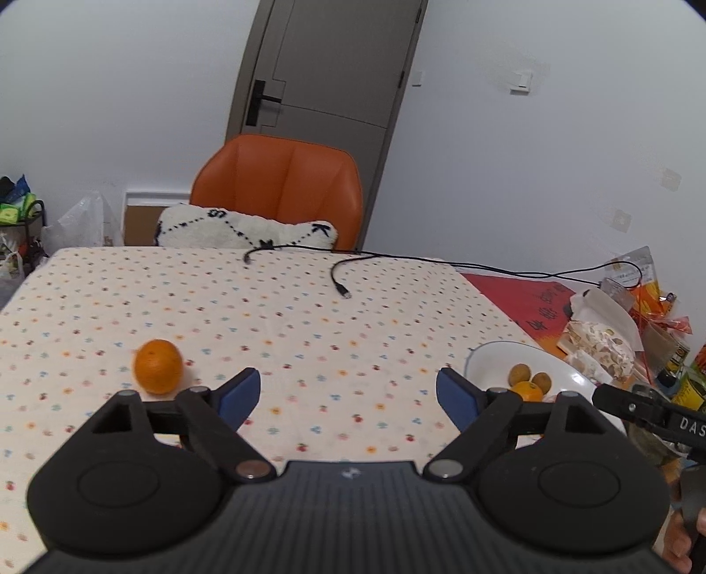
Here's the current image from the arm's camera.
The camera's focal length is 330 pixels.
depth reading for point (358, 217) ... 33 inches
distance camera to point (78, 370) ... 8 inches
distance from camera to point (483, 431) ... 3 inches
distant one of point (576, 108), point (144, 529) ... Point (576, 108)
